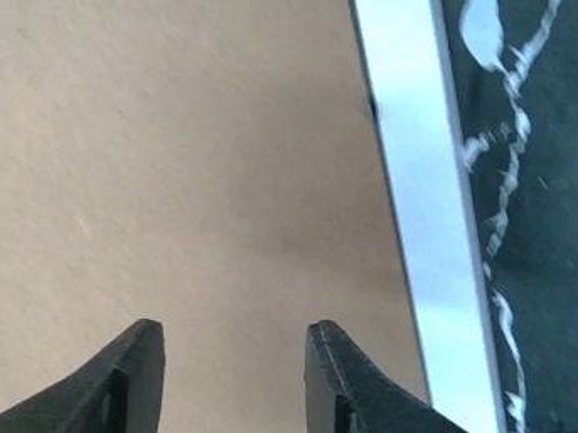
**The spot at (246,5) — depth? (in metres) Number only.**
0.173

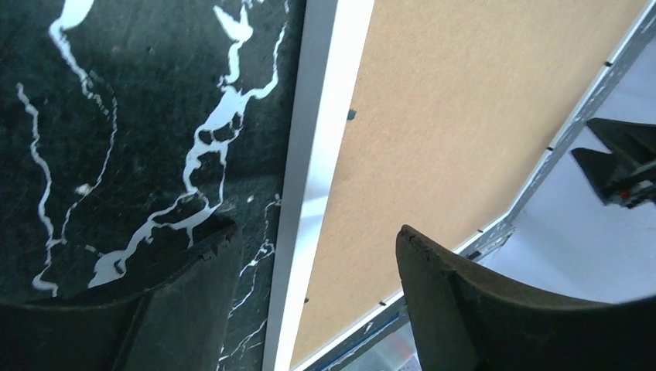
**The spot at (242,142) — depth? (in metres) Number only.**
0.123

